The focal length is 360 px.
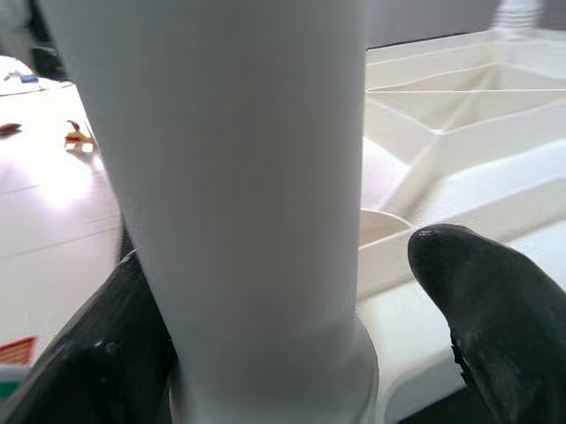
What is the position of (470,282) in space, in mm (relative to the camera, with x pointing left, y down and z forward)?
(-40, 16, 75)

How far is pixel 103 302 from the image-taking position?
0.06 metres

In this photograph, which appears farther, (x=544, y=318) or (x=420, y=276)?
(x=420, y=276)

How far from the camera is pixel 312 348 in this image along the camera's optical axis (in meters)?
0.07

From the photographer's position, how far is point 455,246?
83 mm

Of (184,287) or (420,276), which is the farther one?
(420,276)

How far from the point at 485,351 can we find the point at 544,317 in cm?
1.2

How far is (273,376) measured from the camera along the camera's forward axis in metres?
0.07

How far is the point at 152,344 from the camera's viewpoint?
62mm

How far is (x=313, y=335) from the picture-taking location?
6.5 centimetres

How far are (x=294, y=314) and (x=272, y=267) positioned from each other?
0.01 meters

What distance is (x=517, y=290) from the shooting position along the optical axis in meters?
0.07

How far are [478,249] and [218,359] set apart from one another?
0.192ft

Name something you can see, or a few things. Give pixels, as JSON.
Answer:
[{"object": "leg", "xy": [248, 202]}]

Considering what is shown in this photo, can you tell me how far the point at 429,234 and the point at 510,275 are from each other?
0.078 ft

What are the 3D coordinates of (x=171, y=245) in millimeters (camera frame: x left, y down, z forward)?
(18, 6, 57)

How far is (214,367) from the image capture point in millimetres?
65
